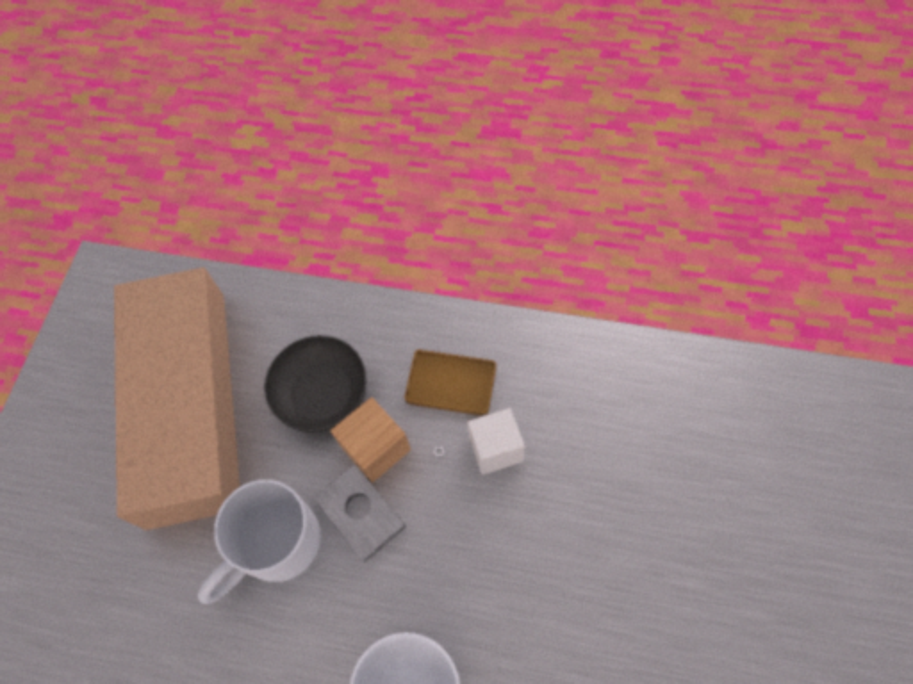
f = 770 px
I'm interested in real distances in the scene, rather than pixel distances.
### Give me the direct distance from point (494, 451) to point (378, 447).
About 10.7 centimeters

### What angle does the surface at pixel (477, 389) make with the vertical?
About 90 deg

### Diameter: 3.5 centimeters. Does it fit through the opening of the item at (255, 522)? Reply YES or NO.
YES

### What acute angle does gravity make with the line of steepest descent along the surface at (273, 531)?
About 90 deg

